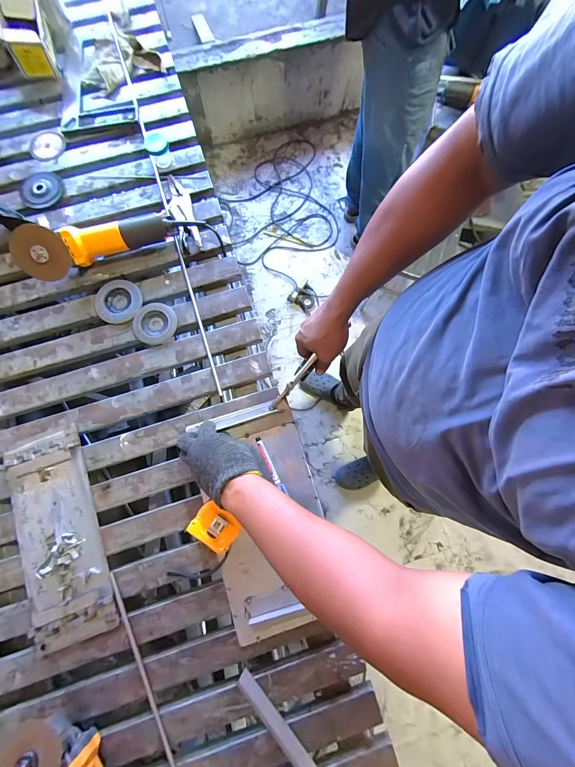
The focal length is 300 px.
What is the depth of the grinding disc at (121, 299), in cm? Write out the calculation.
Edge pixels: (94, 302), (143, 302)
True size ≈ 10.2 cm
Apparent size = 143 - 94 = 49 px
Depth = focal length * true size / apparent size = 300 * 10.2 / 49 = 62.4 cm
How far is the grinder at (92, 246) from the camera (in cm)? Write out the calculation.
Edge pixels: (8, 241), (175, 231)
True size ≈ 33.5 cm
Apparent size = sqrt((175 - 8)^2 + (241 - 231)^2) = 167 px
Depth = focal length * true size / apparent size = 300 * 33.5 / 167 = 60.2 cm
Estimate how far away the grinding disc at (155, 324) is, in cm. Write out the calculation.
Edge pixels: (132, 324), (177, 324)
True size ≈ 9.3 cm
Apparent size = 177 - 132 = 45 px
Depth = focal length * true size / apparent size = 300 * 9.3 / 45 = 62.0 cm
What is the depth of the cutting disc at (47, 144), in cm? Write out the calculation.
Edge pixels: (29, 146), (65, 146)
True size ≈ 8.5 cm
Apparent size = 65 - 29 = 36 px
Depth = focal length * true size / apparent size = 300 * 8.5 / 36 = 70.8 cm
